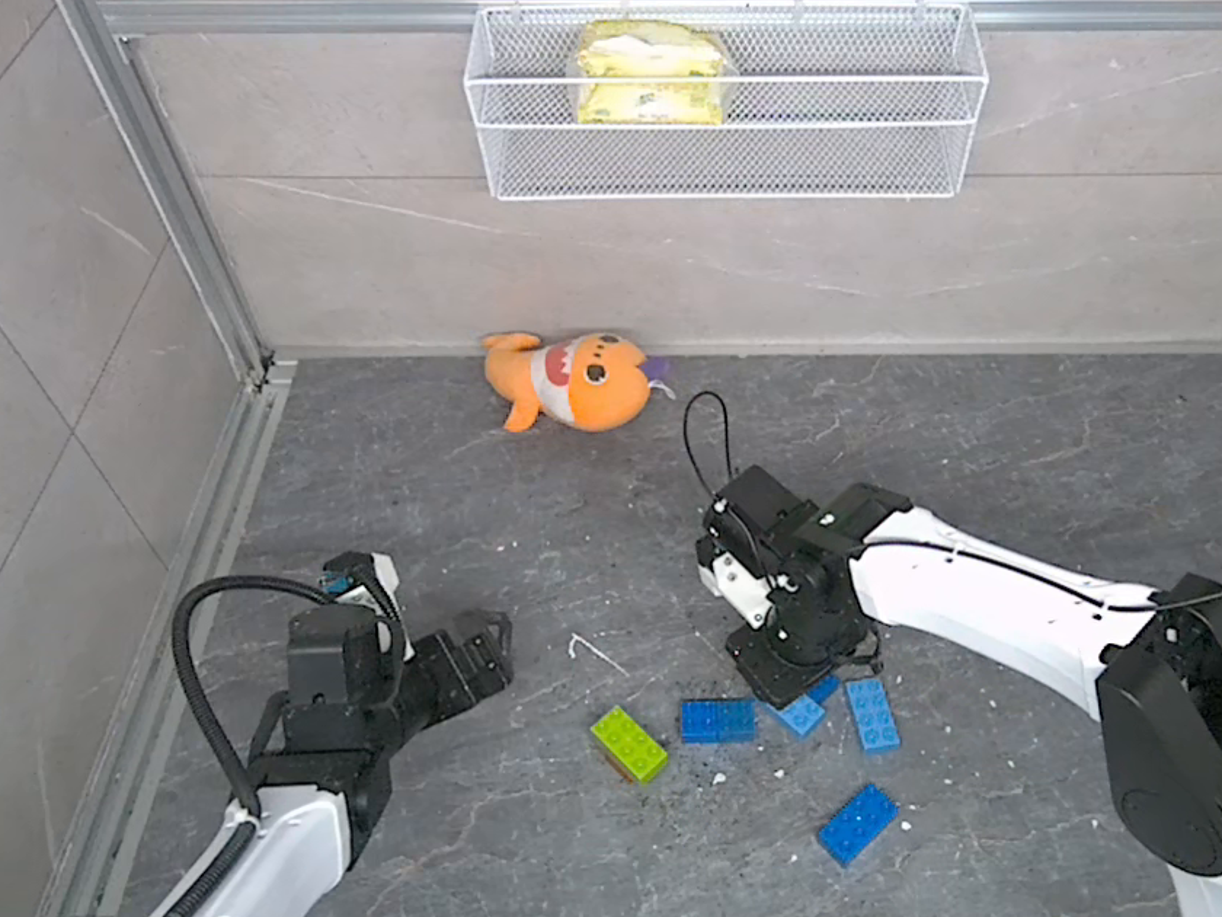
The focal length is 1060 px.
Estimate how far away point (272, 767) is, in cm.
64.9
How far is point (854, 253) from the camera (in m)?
1.167
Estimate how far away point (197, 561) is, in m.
1.114
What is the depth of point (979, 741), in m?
0.937
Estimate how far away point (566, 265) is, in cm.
118.2
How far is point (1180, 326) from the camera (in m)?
1.250
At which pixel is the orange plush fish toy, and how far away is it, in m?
(597, 383), 1.083 m
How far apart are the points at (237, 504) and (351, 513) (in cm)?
13.5
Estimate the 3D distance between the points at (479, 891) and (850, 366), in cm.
68.4
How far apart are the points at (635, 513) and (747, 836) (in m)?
0.349
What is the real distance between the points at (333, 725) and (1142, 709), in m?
0.486
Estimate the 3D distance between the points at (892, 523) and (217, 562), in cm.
74.3
